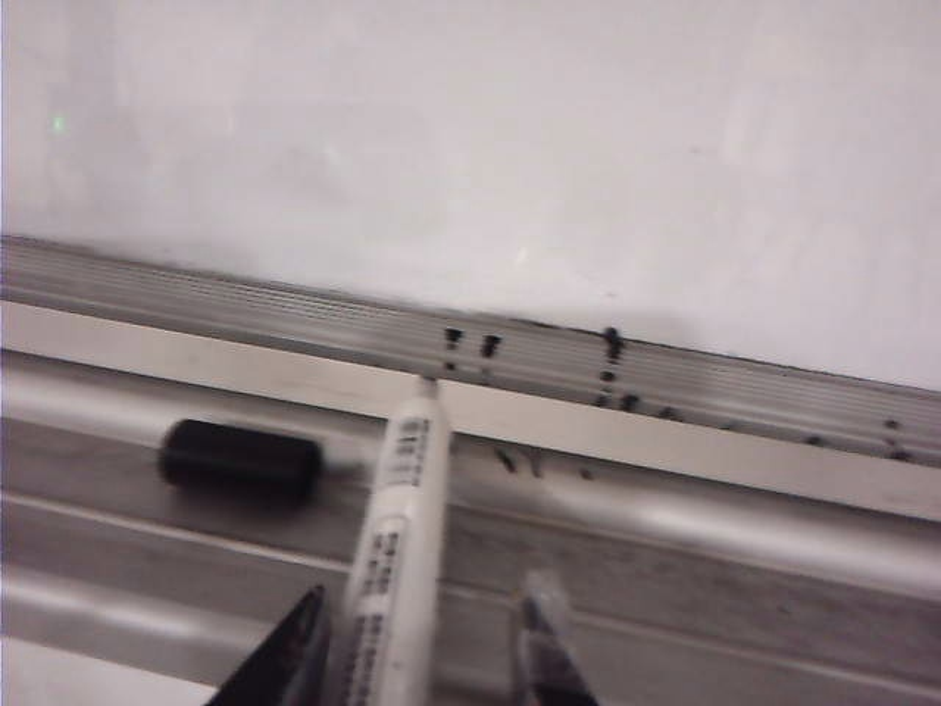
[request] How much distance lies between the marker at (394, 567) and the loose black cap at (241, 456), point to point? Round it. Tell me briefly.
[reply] Close to 0.07 m.
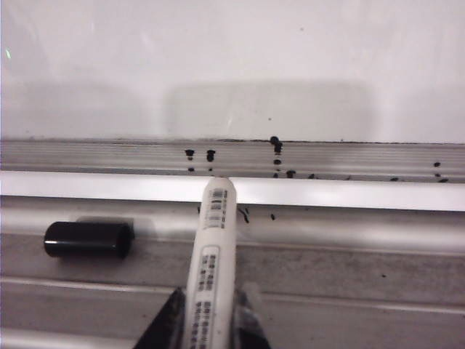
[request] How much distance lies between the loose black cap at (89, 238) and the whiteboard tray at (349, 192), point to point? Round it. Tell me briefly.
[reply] Close to 0.11 m.
